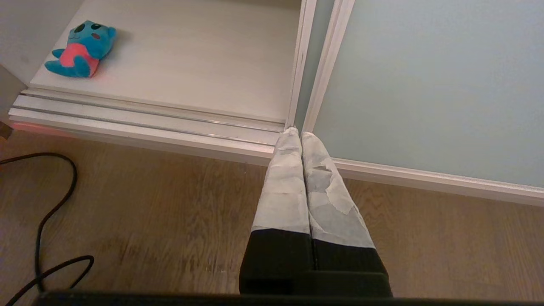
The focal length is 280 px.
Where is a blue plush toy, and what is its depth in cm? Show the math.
Pixel: (91, 37)
Edge pixels: (64, 75), (99, 24)
Apparent size = sqrt((99 - 64)^2 + (75 - 24)^2) = 62 px
Actual size: about 16.0 cm
Depth = focal length * actual size / apparent size = 280 * 16.0 / 62 = 72.3 cm
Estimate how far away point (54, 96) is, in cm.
71.0
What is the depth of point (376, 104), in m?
0.460
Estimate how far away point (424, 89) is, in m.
0.416
